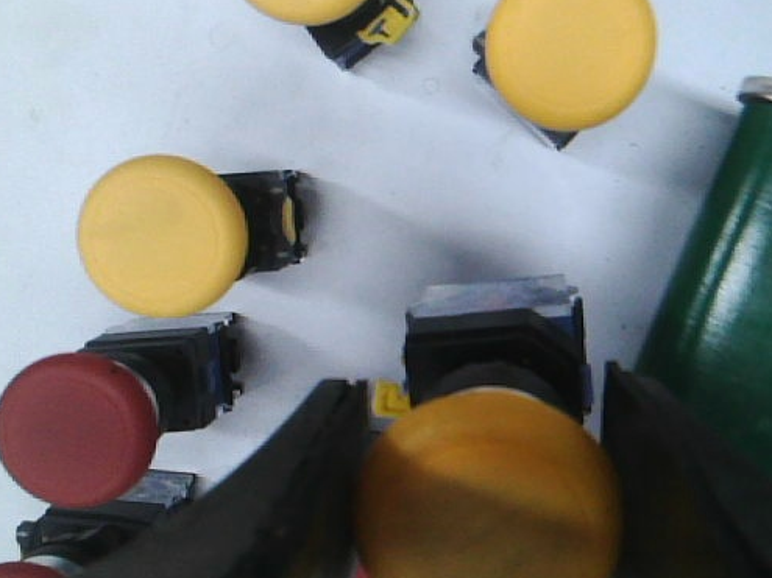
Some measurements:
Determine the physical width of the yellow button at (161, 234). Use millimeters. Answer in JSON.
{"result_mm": 38}
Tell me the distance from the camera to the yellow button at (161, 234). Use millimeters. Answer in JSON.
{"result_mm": 176}
